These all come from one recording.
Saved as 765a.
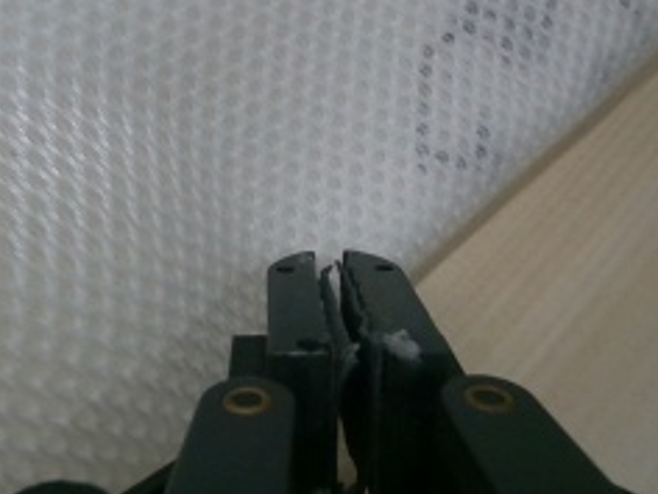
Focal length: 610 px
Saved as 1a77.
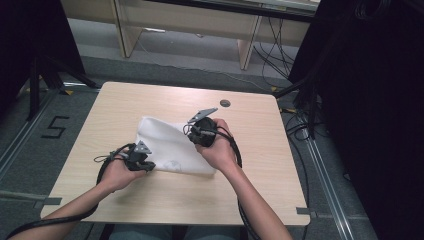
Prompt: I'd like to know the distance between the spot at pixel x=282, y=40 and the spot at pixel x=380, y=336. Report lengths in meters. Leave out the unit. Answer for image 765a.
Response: 0.064

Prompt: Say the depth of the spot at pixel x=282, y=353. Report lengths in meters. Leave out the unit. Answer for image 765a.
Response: 0.074

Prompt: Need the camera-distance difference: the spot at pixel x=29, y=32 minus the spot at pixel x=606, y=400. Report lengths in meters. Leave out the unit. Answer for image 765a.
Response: -0.024

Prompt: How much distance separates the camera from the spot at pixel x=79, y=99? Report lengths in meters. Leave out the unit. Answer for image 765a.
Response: 0.100

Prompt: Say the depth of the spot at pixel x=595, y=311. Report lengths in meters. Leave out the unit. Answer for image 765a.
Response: 0.132

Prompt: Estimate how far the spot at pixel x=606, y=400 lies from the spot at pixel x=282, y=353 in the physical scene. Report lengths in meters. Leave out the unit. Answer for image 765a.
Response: 0.081

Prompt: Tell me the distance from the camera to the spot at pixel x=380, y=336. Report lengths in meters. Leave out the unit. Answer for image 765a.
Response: 0.077

